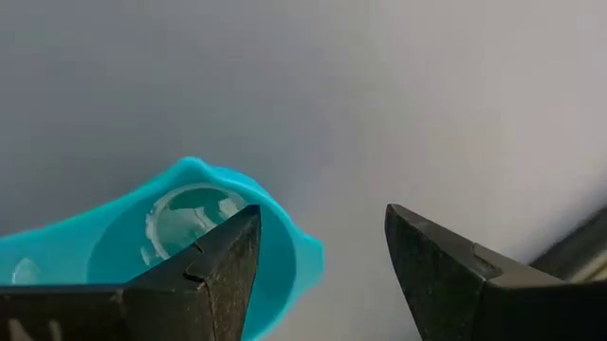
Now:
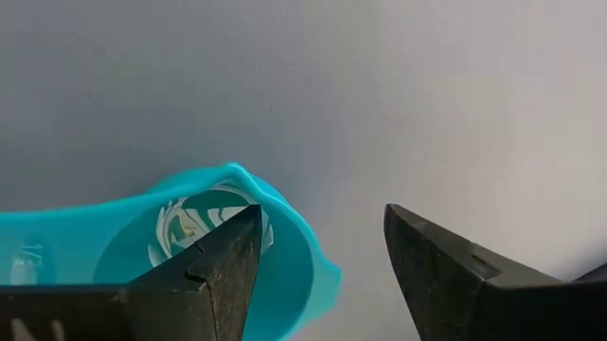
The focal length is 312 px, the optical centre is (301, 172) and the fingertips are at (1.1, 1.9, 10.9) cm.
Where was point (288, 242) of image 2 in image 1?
[269, 229]
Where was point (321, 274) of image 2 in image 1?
[304, 251]
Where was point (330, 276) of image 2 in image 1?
[312, 250]
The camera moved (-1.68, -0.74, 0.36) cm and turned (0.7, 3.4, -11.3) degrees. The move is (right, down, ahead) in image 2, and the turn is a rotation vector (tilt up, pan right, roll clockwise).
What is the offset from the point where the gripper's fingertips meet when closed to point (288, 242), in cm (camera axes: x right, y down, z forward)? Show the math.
Match in image 1: (269, 229)
Lens distortion: small
Corrected for the turn = (269, 229) rotated by (-0.7, -3.4, 11.3) degrees = (239, 224)
Disparity in x = 239 - 288 = -49 px
Pixels from centre = 239 - 301 = -62 px
Depth = (focal length × move right - pixels from centre × move ahead) / disparity = (312 × (-1.68) - (-62) × 0.36) / (-49) = (-524.16 - (-22.32)) / (-49) = -501.84 / (-49) = 10.2 cm
Right of the camera = (x - centre x) × depth / focal length = (288 - 301) × 10.2 / 312 = -0.4 cm
Down from the camera = (y - centre y) × depth / focal length = (242 - 172) × 10.2 / 312 = 2.3 cm
From the fingertips = (right, down, depth) - fingertips = (-0.4, 2.3, 10.2) - (1.1, 1.9, 10.9) = (-1.5, 0.4, -0.7) cm
Between the fingers? yes
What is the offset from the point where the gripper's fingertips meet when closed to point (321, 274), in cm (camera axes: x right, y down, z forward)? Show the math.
Match in image 1: (304, 251)
Lens distortion: small
Corrected for the turn = (304, 251) rotated by (-0.7, -3.4, 11.3) degrees = (270, 252)
Disparity in x = 270 - 321 = -51 px
Pixels from centre = 270 - 301 = -31 px
Depth = (focal length × move right - pixels from centre × move ahead) / disparity = (312 × (-1.68) - (-31) × 0.36) / (-51) = (-524.16 - (-11.16)) / (-51) = -513 / (-51) = 10.1 cm
Right of the camera = (x - centre x) × depth / focal length = (321 - 301) × 10.1 / 312 = 0.6 cm
Down from the camera = (y - centre y) × depth / focal length = (274 - 172) × 10.1 / 312 = 3.3 cm
From the fingertips = (right, down, depth) - fingertips = (0.6, 3.3, 10.1) - (1.1, 1.9, 10.9) = (-0.5, 1.4, -0.8) cm
Between the fingers? maybe
